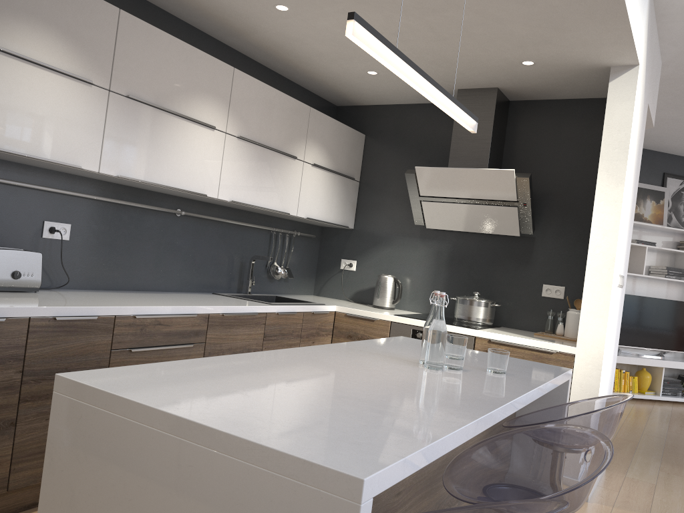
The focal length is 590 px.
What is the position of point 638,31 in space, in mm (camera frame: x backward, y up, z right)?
(-3171, 1203, 1586)

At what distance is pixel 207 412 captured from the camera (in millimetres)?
1178

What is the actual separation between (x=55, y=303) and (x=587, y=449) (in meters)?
2.11

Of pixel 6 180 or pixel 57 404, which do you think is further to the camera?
pixel 6 180

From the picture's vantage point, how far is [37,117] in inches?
100

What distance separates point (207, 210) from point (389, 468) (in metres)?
3.15

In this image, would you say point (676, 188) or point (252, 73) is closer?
point (252, 73)

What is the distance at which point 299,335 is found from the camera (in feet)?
12.9

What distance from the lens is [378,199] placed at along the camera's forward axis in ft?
15.9

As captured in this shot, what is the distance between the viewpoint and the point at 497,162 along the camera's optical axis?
4.26 m

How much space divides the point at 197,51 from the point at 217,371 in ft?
7.51

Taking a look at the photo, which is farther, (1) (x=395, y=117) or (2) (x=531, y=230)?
(1) (x=395, y=117)

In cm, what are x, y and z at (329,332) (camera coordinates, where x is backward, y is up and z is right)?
(-425, -55, -9)

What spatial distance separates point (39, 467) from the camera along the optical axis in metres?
2.42

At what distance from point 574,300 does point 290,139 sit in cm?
222

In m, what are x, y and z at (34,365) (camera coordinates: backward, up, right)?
(-2.36, -0.43, -1.22)

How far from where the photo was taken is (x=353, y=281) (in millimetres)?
4921

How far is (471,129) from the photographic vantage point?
2.30m

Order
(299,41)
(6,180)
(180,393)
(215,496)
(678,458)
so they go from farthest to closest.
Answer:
(678,458) → (299,41) → (6,180) → (180,393) → (215,496)

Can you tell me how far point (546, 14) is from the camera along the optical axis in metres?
2.89

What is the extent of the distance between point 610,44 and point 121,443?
309 cm

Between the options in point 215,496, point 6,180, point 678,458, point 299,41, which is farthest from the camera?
point 678,458

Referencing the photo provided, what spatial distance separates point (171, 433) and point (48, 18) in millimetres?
2169
